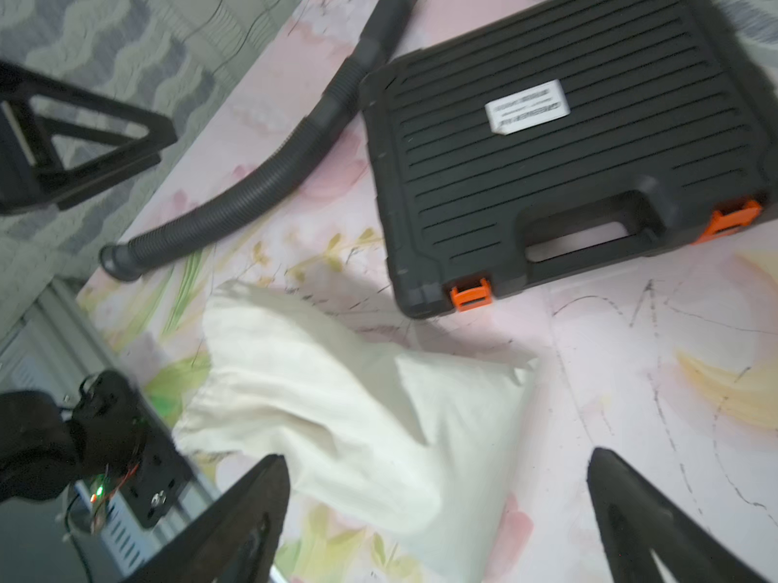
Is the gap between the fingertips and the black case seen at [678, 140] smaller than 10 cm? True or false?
false
